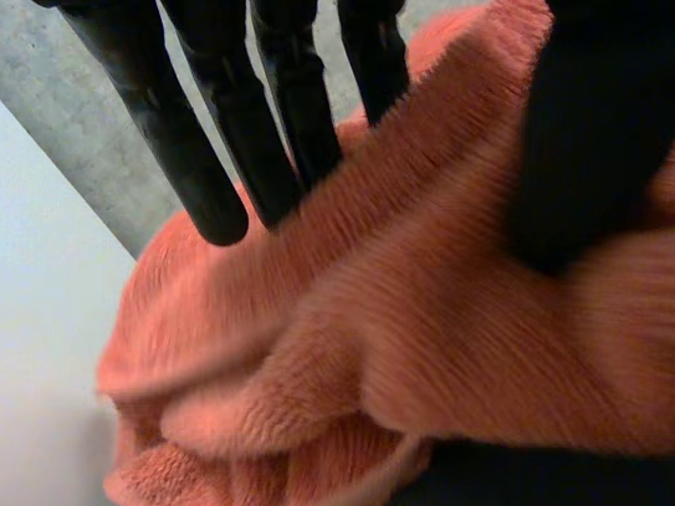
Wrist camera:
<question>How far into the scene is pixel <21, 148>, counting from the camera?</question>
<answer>Depth: 41.7 centimeters.</answer>
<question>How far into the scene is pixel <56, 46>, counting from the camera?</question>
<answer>Depth: 44.5 centimeters.</answer>
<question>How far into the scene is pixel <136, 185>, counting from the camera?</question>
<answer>Depth: 45.8 centimeters.</answer>
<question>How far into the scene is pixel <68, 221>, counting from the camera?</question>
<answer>Depth: 40.8 centimeters.</answer>
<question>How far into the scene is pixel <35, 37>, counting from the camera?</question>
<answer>Depth: 44.3 centimeters.</answer>
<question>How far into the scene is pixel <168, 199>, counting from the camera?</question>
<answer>Depth: 46.0 centimeters.</answer>
